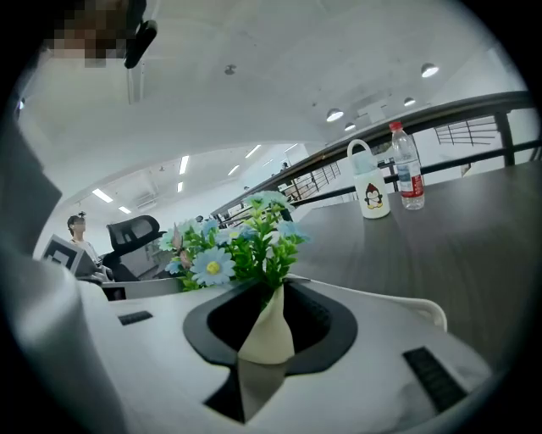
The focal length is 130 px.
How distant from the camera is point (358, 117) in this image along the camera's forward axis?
4.004m

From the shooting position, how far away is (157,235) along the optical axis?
26.05 inches

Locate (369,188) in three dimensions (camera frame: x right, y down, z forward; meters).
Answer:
(0.259, -0.067, 0.285)

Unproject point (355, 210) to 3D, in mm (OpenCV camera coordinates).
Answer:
(304, -12, 415)

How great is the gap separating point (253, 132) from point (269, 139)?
51.6 centimetres

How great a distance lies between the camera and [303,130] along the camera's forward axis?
3974mm

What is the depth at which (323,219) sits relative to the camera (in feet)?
1.586

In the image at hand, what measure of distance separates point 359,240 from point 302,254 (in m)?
0.146

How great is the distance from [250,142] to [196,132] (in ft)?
3.882

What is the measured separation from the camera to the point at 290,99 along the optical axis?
2926mm

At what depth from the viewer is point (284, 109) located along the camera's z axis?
10.574 ft

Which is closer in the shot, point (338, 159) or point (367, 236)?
point (367, 236)

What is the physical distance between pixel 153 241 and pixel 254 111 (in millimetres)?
3326

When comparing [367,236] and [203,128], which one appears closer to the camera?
[367,236]

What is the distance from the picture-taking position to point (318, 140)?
4.633 m

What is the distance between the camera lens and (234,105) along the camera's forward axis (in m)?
2.240

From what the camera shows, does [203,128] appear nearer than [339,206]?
No
